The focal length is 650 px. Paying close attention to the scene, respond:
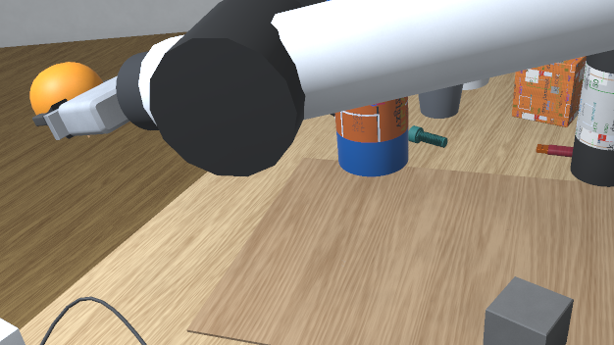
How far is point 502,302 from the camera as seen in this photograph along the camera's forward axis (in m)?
0.436

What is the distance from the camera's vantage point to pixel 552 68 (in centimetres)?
71.7

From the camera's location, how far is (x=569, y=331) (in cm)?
46.5

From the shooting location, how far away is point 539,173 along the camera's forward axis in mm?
658

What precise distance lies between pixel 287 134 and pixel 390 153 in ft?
0.917

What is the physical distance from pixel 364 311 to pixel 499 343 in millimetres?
110

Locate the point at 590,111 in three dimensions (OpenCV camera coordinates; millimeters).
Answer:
(263, -57, 599)

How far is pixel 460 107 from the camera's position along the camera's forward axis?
2.651 ft

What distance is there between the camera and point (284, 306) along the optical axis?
1.697ft

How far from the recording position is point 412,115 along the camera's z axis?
31.53 inches

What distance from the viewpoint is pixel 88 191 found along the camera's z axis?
6.804ft

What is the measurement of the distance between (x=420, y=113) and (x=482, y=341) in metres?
0.392

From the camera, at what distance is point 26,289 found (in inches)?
65.71

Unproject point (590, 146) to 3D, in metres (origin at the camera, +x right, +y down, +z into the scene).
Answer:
(0.269, -0.025, 0.612)

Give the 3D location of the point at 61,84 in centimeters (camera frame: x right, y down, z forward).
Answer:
(-20.8, -7.4, 56.5)
